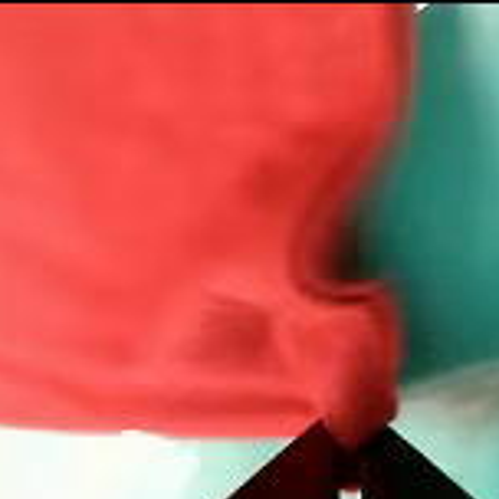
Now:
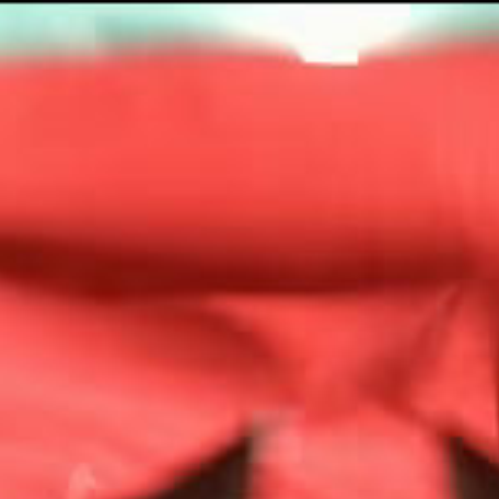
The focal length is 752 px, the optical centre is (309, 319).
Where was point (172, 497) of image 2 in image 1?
on the gripper
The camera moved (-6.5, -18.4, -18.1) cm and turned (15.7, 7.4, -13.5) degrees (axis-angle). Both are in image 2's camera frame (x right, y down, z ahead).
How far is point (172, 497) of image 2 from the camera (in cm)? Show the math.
Match in image 1: it moves with the camera, so can't triangulate
Depth by eye: about 12.3 cm
